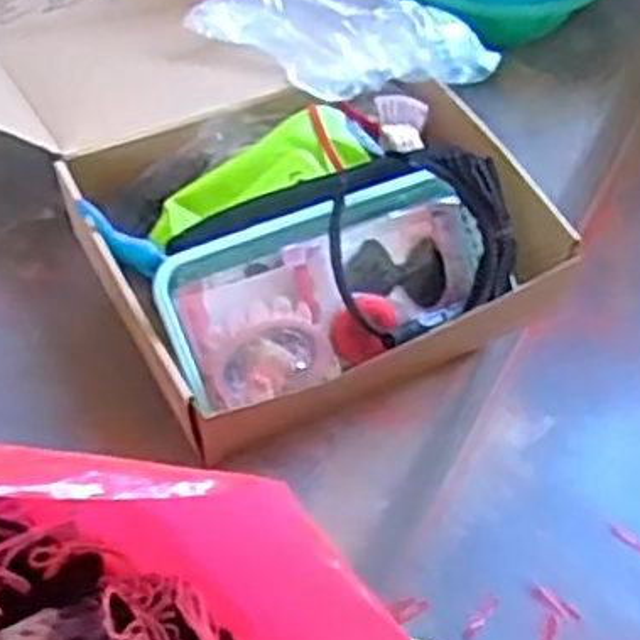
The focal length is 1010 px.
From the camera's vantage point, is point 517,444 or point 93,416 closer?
point 93,416

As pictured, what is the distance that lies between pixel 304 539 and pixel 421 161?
13.63 inches

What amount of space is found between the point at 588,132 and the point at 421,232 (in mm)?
323

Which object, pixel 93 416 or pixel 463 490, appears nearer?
pixel 93 416

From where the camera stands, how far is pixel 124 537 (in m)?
0.577

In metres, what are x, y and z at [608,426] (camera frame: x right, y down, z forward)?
(0.289, 0.106, 0.988)

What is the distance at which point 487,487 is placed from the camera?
93.7cm

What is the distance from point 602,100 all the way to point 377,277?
1.341 ft

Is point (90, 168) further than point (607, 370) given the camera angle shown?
No

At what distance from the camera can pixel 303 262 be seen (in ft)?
2.396

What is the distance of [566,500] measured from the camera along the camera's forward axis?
3.050 ft

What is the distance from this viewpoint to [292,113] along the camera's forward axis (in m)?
0.849

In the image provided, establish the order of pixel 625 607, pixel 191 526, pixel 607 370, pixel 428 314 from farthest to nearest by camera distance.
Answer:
pixel 607 370 > pixel 625 607 > pixel 428 314 > pixel 191 526

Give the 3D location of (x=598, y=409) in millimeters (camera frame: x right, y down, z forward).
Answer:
(281, 90, 1000)

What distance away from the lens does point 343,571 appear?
19.18 inches

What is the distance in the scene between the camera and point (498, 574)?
0.878m

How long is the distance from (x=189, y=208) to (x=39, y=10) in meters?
0.372

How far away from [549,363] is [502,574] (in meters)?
0.248

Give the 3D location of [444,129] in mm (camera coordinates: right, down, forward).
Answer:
(107, -162, 873)

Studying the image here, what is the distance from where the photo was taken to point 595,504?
3.031 feet

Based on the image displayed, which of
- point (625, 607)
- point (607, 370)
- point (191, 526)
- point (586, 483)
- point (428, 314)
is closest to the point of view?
point (191, 526)

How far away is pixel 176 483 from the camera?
46.3 cm

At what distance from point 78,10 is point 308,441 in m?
0.549
